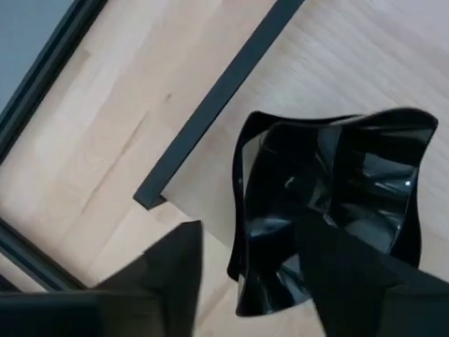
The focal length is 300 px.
> I want to know the distance between the gripper fingertips and the mini shaped plate at (328, 206). (Unit: cm) Tell me briefly.
3.9cm from the fingertips.
